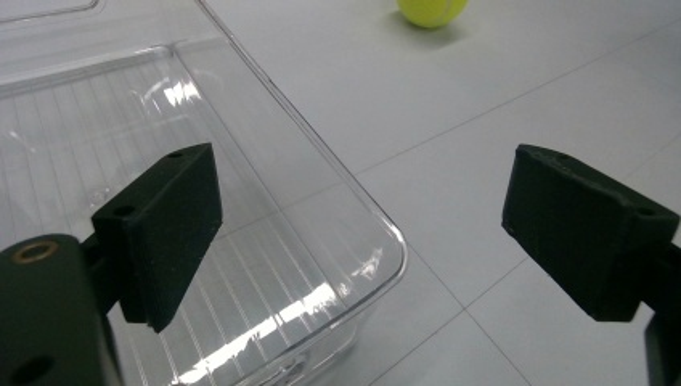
**Is pixel [426, 325] further back in the scene than pixel [643, 163]? Answer yes or no.**
No.

**Compute the depth of pixel [44, 195] in camera coordinates. Roughly is fine.**
18 cm.

**whats closer to the camera pixel [105, 274] or pixel [207, 126]**
Pixel [105, 274].

**Which is nearer to us in this shot, pixel [598, 307] or pixel [403, 124]?**
Pixel [598, 307].

